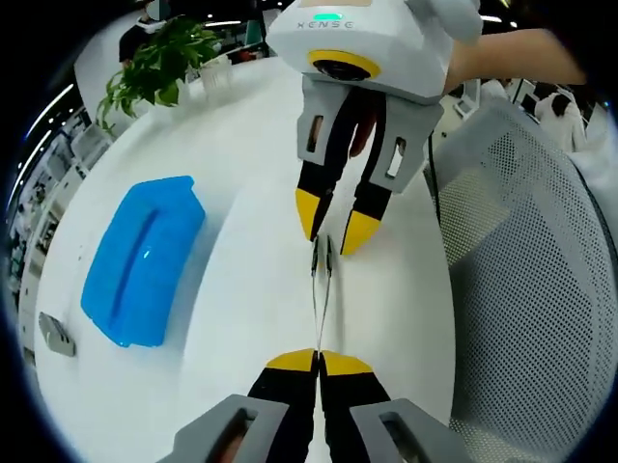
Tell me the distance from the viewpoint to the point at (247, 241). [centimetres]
That's 18.7 cm.
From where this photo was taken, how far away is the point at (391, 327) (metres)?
Depth: 0.149 m.
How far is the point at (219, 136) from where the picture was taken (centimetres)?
Estimated at 29.3 cm.
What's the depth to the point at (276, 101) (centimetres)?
Close to 36.0 cm.
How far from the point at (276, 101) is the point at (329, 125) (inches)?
I'd say 14.7 in.
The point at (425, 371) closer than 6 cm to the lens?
nope
